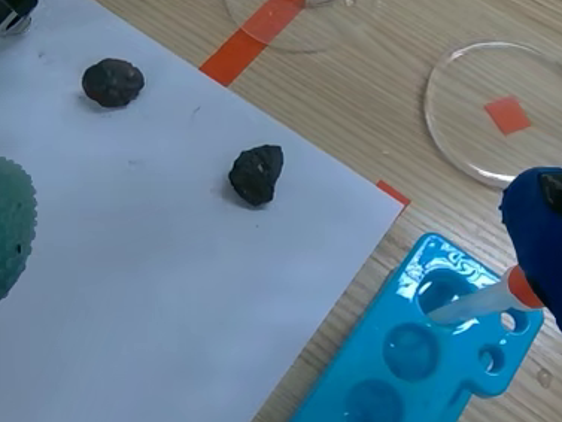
<question>Guess how far the point at x=146, y=161 is from the lens. (Unit: cm) Format: JSON</question>
<answer>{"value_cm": 29.6}</answer>
<question>the camera and the point at x=486, y=412 less than 30 cm apart? Format: JSON</question>
<answer>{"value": true}</answer>
<question>Let me know the depth of the point at x=188, y=285. (Unit: cm) Format: JSON</question>
<answer>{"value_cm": 27.3}</answer>
<question>Quick one: depth of the point at x=79, y=313? (Unit: cm) Format: JSON</question>
<answer>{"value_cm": 26.9}</answer>
<question>how far away is the point at x=306, y=400 from the camera in this shot
(Unit: cm) Format: JSON</question>
<answer>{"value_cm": 18.8}</answer>
